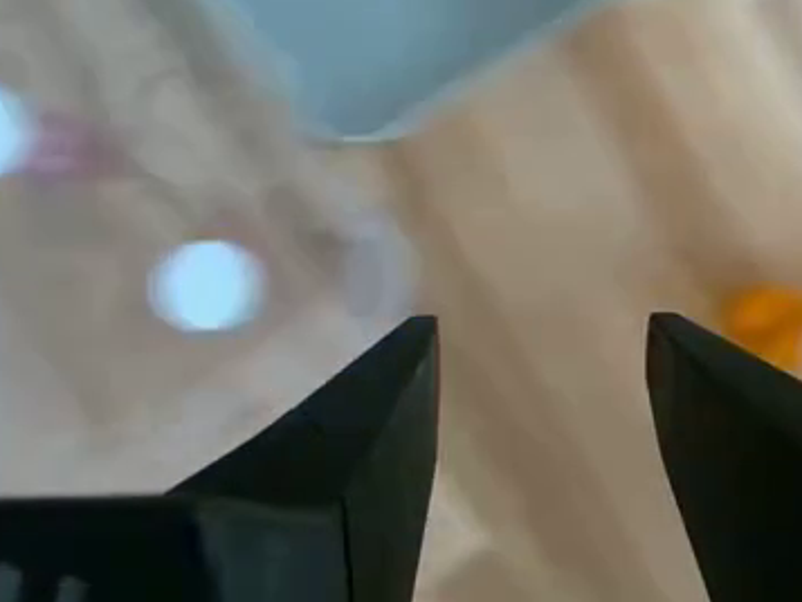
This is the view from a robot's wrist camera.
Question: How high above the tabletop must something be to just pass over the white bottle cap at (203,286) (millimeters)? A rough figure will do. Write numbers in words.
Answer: Sixteen millimetres.

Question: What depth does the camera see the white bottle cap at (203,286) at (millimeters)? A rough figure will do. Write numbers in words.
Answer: Two hundred fifty-nine millimetres.

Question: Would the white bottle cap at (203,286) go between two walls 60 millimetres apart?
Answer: Yes.

